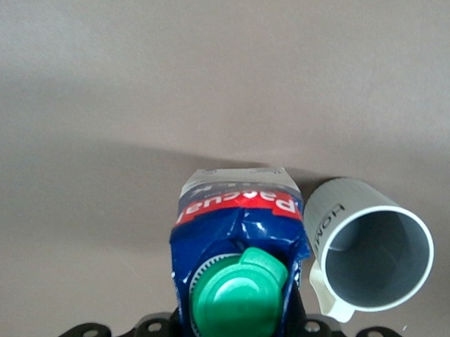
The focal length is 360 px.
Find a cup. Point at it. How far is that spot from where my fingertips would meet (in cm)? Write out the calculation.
Where the fingertips would meet: at (245, 312), depth ≈ 16.4 cm
Cup: at (372, 246), depth ≈ 32.2 cm
Ahead = object depth − fingertip depth = 32.2 − 16.4 = 15.8 cm
Right of the fingertips ≈ 10.5 cm
Down from the fingertips ≈ 0.0 cm
Total distance = √(ahead² + right² + down²) = √(15.8² + 10.5² + 0.0²) = 19.0 cm
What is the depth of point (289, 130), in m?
0.323
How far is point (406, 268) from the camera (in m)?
0.276
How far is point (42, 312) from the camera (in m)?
0.347
